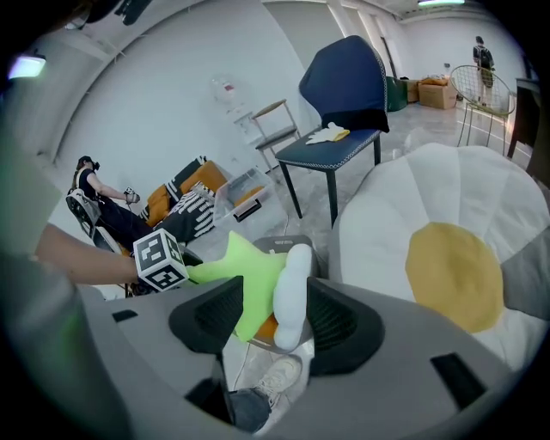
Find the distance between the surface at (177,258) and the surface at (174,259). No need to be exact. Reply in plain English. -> Going straight from the surface at (177,258) to the surface at (174,259) covers 0.02 m.
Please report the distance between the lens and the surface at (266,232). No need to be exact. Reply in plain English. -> The depth of the surface at (266,232) is 0.88 m.
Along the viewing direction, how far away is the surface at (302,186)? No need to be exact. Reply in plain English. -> The range from the camera to the surface at (302,186) is 1.06 m.
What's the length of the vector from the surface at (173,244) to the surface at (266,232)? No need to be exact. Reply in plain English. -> The segment joining the surface at (173,244) and the surface at (266,232) has a length of 0.69 m.
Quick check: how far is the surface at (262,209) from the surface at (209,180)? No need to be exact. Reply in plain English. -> As the crow flies, the surface at (262,209) to the surface at (209,180) is 0.69 m.
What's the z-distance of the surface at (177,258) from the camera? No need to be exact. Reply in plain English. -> The camera is separated from the surface at (177,258) by 0.19 m.
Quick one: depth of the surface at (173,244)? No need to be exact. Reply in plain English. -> From the look of it, the surface at (173,244) is 0.21 m from the camera.
